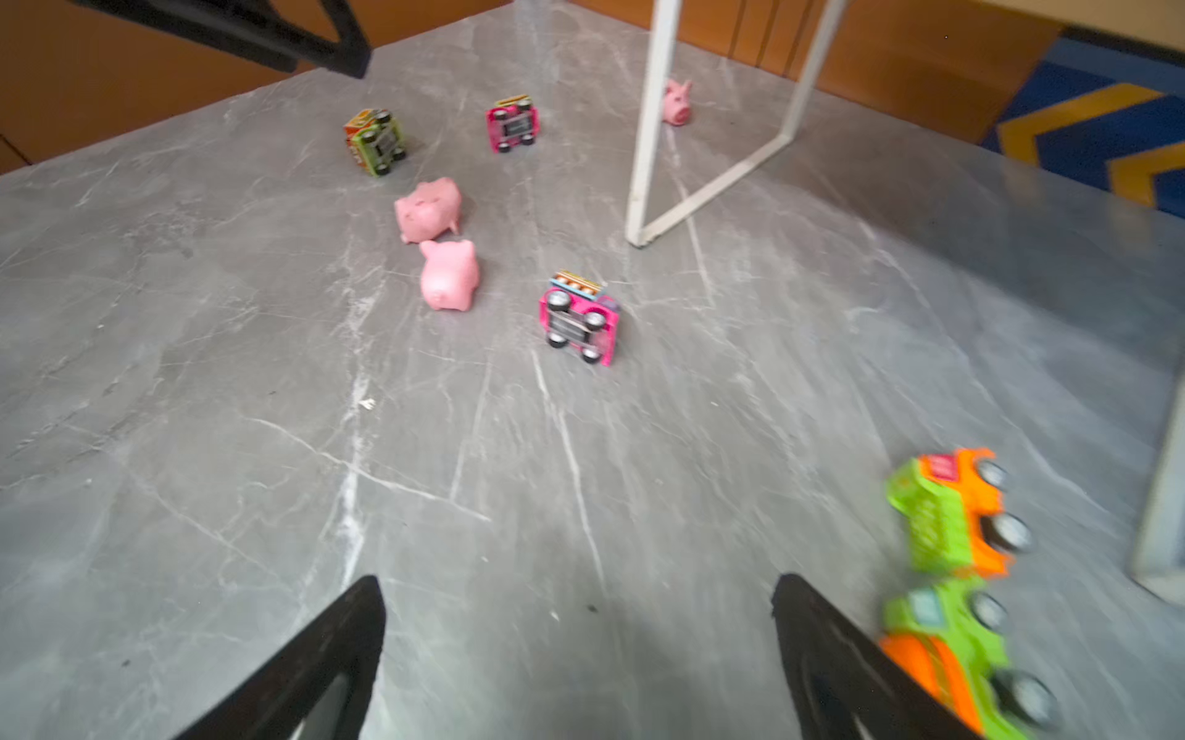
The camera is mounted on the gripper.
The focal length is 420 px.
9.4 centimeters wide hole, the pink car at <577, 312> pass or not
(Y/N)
Y
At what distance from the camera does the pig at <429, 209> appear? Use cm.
27.4 centimeters
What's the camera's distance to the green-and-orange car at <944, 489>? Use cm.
16.9 centimeters
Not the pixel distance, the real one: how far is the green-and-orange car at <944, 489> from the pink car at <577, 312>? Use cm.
17.4 centimeters
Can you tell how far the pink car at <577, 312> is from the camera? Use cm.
22.0 centimeters
